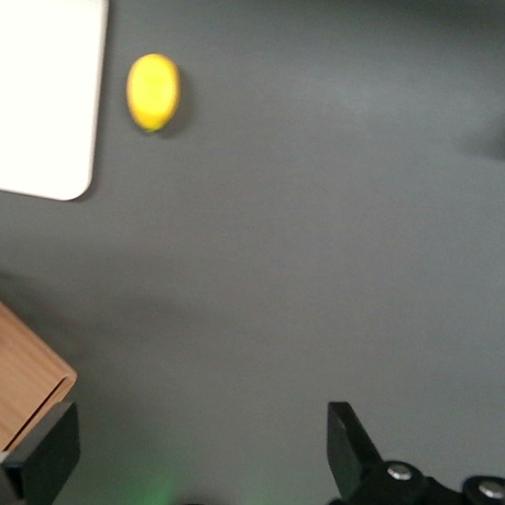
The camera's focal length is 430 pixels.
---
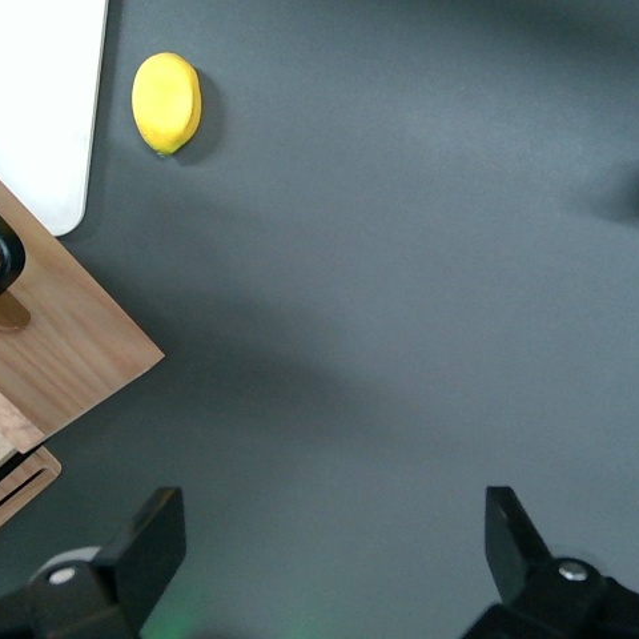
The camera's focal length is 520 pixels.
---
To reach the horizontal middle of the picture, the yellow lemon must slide right.
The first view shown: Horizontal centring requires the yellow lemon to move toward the right.
